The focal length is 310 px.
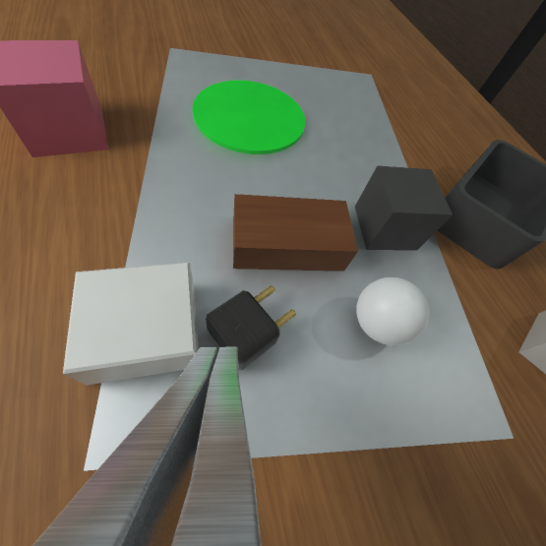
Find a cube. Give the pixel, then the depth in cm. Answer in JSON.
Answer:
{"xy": [400, 209], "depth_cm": 19.3}

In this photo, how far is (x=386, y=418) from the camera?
0.169 metres

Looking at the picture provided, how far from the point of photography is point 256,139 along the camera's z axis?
0.263m

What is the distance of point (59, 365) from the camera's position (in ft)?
0.521

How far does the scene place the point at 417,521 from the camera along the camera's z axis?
148 millimetres

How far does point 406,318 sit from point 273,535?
12.0 centimetres

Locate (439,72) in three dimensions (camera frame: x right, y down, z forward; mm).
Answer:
(210, -255, 388)

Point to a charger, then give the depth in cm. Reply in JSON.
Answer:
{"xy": [246, 326], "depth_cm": 15.7}

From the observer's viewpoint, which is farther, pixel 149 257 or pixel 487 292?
pixel 487 292

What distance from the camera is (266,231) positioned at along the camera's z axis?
18.9 centimetres

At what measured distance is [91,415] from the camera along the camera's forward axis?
0.492ft

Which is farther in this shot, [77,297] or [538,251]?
[538,251]

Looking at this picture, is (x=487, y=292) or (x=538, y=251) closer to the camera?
(x=487, y=292)

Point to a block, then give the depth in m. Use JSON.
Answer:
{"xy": [131, 323], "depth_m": 0.145}

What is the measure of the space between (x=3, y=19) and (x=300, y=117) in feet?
1.026

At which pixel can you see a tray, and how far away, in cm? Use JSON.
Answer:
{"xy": [506, 194], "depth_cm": 28.0}

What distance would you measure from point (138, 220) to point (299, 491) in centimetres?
18.6

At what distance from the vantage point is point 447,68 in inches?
15.61

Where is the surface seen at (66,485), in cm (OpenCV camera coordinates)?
(-9.2, 9.4, 13.6)

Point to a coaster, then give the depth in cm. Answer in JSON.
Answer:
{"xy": [248, 117], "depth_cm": 27.7}

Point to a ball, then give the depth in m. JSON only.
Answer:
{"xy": [393, 311], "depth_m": 0.162}

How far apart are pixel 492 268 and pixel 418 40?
372mm

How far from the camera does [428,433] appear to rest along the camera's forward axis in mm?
168
